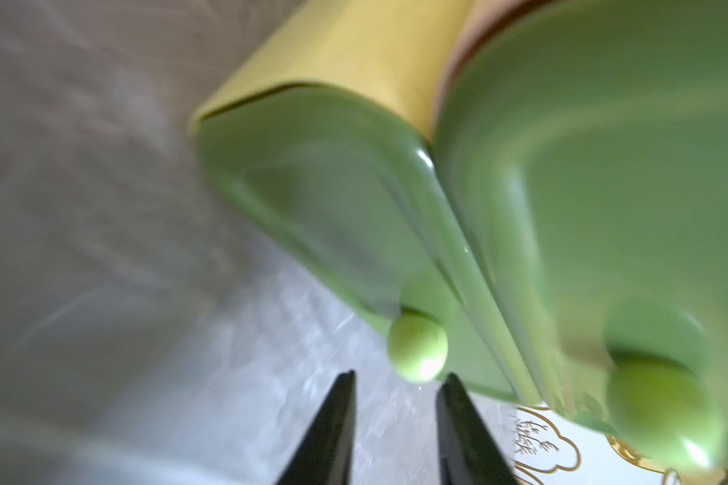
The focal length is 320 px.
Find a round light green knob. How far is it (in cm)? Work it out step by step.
Position in the image: (415, 341)
Endpoints: (387, 341), (446, 356)
Span in pixels = sqrt((446 - 387)**2 + (356 - 341)**2) = 61 px
Real span ~ 2.3 cm
Depth = focal length * real span / span in pixels = 320 * 2.3 / 61 = 12.1 cm
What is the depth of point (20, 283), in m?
0.066
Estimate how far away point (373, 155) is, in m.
0.060
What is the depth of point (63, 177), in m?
0.071
